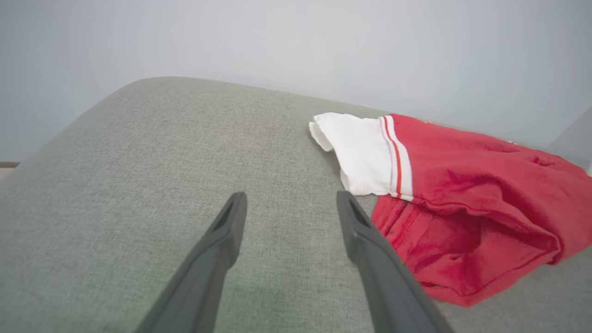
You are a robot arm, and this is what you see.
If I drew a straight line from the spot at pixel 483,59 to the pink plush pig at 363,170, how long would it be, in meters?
no pink plush pig in this image

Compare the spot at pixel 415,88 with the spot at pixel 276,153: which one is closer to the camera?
the spot at pixel 276,153

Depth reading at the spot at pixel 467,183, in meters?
0.203 m

